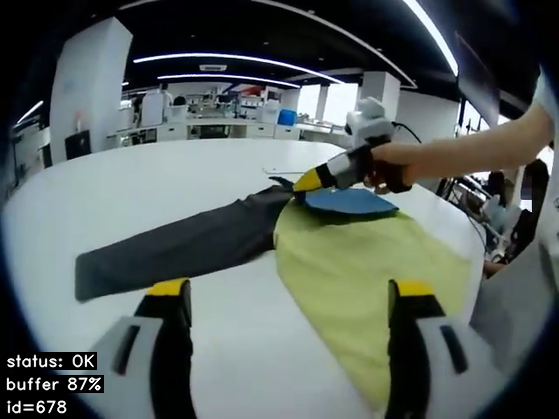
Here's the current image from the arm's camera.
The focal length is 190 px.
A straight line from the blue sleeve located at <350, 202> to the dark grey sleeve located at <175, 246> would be 36.4 centimetres long.
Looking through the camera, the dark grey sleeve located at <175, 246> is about 21.6 centimetres away.
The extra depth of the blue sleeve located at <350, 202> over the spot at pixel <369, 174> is 14.6 centimetres.
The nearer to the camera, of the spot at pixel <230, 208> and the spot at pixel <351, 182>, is the spot at pixel <351, 182>.
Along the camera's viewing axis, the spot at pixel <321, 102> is 600.0 centimetres out.
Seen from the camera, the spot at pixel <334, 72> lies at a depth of 457.4 centimetres.
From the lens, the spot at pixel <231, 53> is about 355.9 centimetres away.
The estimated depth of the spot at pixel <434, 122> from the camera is 330.0 centimetres.
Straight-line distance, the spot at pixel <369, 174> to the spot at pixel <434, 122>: 526.1 centimetres.
